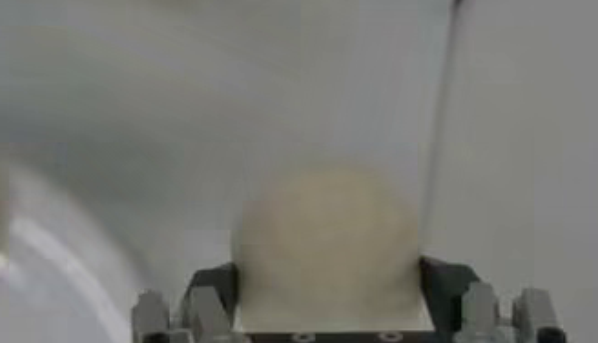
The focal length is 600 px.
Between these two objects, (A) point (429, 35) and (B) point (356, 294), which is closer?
(B) point (356, 294)

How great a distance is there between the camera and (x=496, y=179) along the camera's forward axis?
51.9 centimetres

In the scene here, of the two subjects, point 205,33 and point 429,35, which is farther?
point 429,35

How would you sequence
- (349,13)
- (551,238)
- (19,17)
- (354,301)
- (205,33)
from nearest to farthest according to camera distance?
1. (354,301)
2. (19,17)
3. (205,33)
4. (349,13)
5. (551,238)

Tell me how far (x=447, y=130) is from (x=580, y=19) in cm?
20.3

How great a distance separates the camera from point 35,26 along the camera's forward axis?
15.50 inches

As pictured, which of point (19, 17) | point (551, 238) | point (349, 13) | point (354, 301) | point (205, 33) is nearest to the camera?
point (354, 301)

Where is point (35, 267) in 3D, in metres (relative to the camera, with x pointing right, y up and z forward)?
(-0.162, -0.058, 0.374)

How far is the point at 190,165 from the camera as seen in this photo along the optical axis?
0.426m

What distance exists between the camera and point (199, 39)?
0.435 meters

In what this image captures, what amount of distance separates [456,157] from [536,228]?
0.104 metres

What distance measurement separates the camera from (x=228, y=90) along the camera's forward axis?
44.0cm

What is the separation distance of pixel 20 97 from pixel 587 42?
0.506 m

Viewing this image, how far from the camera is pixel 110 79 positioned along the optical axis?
1.343ft

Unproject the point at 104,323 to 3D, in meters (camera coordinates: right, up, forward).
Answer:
(-0.122, -0.095, 0.385)

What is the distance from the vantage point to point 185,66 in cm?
43.0

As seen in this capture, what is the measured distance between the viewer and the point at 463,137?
1.663 feet

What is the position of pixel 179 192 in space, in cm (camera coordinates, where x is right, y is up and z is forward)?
(-8.3, -1.4, 42.2)

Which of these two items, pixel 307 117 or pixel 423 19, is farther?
pixel 423 19

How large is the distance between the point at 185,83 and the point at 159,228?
10.4cm

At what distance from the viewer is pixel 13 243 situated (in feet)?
1.210

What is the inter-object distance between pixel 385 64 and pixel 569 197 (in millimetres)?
218

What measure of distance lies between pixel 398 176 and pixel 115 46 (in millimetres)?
238
